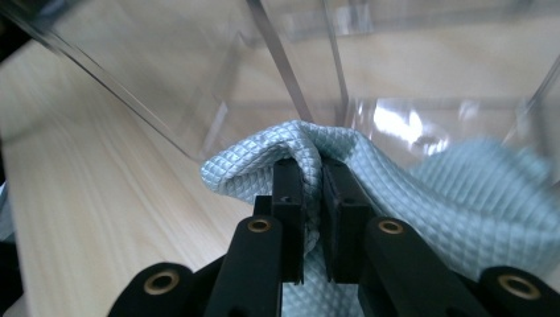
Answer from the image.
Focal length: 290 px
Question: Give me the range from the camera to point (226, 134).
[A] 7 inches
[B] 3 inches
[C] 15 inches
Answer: [A]

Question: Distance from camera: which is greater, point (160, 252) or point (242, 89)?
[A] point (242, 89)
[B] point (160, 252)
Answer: [A]

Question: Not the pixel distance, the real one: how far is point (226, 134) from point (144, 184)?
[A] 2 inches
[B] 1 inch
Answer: [A]

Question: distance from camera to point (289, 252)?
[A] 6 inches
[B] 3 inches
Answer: [B]

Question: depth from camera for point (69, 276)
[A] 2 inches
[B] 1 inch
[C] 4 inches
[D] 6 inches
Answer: [D]

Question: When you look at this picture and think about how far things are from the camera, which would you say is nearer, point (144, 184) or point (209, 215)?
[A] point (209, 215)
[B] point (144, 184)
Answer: [A]

